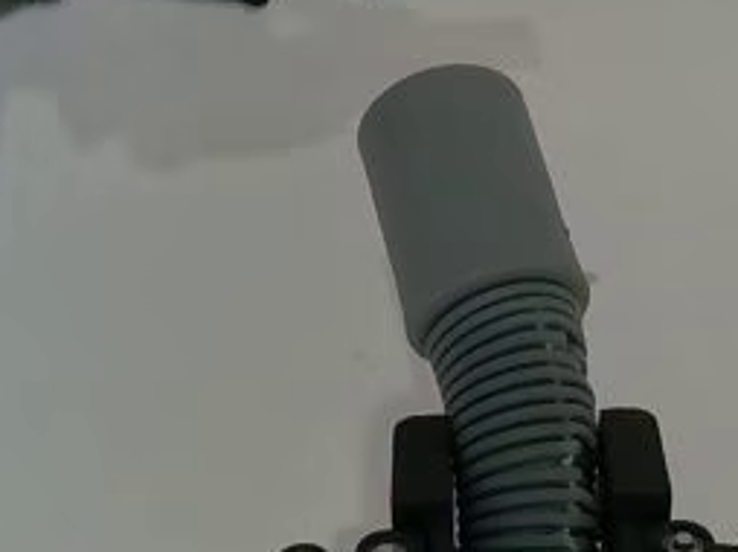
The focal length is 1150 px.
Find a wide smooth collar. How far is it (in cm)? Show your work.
Location: (463, 190)
Edges: (382, 228), (550, 174)
Apparent size = sqrt((550 - 382)^2 + (228 - 174)^2) = 176 px
Actual size: about 2.6 cm
Depth = focal length * actual size / apparent size = 1150 * 2.6 / 176 = 17.0 cm
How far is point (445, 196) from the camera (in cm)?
16.8
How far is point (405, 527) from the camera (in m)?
0.16
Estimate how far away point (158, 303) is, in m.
0.25
